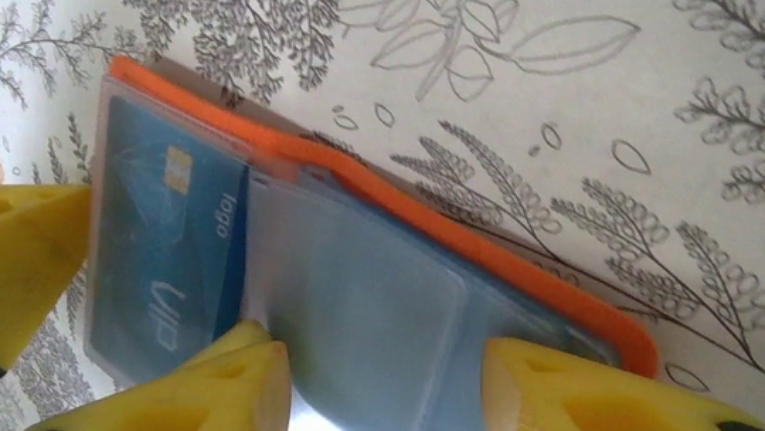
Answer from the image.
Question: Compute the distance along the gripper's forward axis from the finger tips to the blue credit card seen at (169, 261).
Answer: approximately 2.0 in

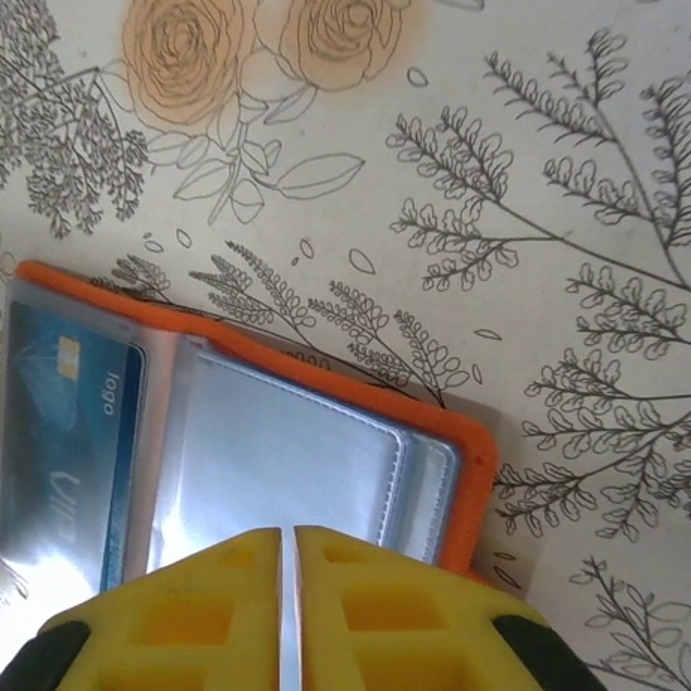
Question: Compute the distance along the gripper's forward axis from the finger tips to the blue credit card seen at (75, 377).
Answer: approximately 2.7 in

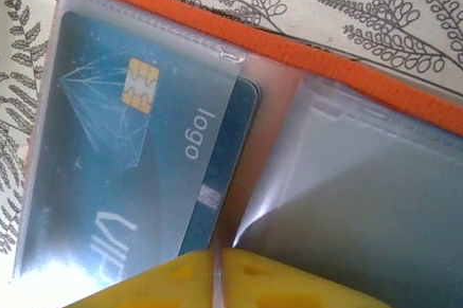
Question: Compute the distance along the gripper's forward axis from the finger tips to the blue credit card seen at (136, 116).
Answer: approximately 0.9 in

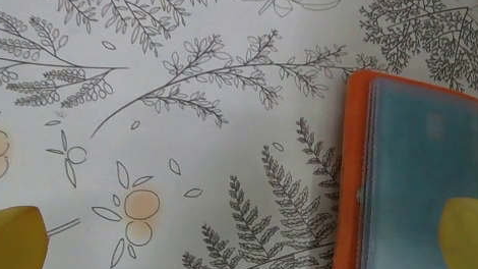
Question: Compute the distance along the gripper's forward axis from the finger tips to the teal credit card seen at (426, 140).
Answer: approximately 2.5 in

